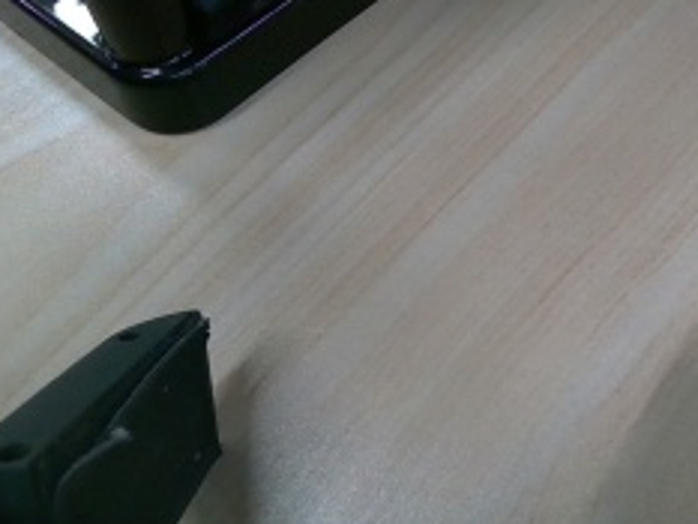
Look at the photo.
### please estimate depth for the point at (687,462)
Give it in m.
Roughly 0.094 m.

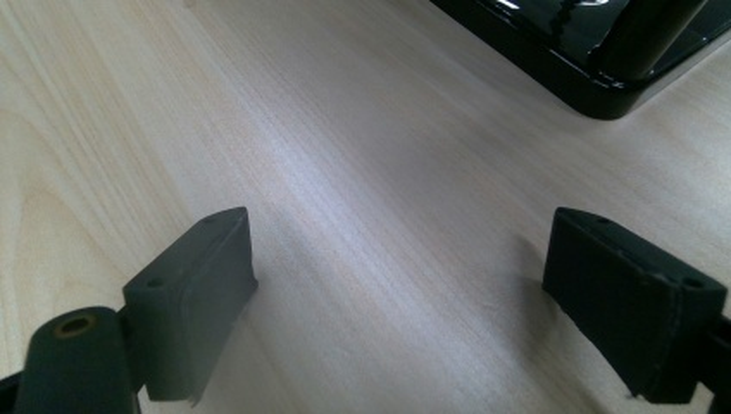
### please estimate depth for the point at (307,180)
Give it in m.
Roughly 0.118 m.

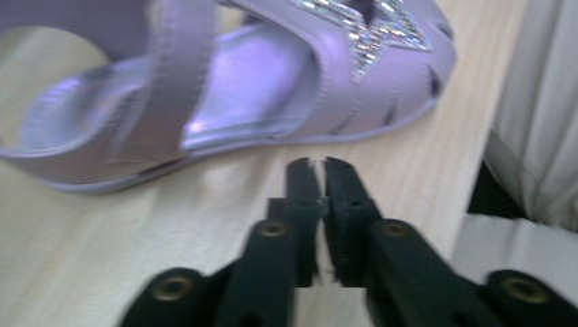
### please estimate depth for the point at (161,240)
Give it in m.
Roughly 0.121 m.

